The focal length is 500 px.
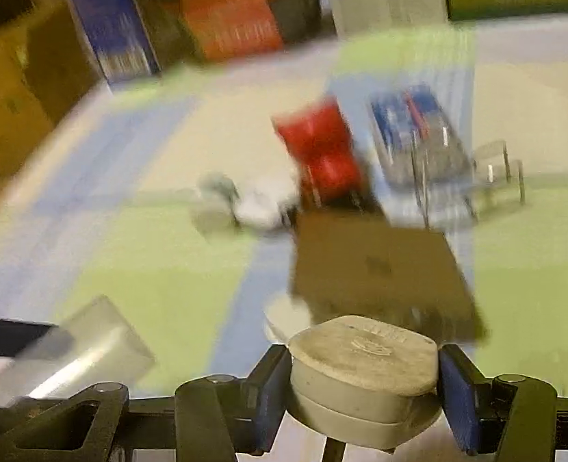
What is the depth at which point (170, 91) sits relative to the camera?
22.71 inches

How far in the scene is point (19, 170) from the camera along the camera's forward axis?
1222mm

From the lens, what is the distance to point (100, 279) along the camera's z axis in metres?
0.359

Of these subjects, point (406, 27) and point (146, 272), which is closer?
point (146, 272)

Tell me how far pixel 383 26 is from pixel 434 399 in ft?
1.644

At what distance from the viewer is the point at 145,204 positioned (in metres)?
0.416

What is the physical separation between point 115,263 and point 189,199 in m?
0.077

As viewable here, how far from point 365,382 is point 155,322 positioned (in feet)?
0.739

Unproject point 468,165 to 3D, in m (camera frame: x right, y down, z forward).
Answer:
(0.125, -0.045, 0.331)

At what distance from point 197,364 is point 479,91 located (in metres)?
0.313

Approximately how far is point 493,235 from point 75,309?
0.931 feet

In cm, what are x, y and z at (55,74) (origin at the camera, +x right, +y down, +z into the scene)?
(-57.8, -38.0, 114.1)

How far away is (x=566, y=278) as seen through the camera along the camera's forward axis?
0.244 metres

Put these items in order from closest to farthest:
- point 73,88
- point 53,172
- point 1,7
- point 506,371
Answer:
point 506,371 → point 53,172 → point 73,88 → point 1,7

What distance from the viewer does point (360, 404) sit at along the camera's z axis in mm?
110

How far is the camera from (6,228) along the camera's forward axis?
46.5 cm

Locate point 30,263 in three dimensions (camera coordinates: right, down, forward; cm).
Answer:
(-22.2, 2.7, 40.7)

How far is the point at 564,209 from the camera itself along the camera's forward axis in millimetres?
280

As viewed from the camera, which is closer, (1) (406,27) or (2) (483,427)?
(2) (483,427)

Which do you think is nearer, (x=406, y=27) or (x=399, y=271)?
(x=399, y=271)

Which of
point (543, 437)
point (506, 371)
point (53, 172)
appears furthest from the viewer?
point (53, 172)

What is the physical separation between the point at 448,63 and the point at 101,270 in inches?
13.93

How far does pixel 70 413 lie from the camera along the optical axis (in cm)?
8.4
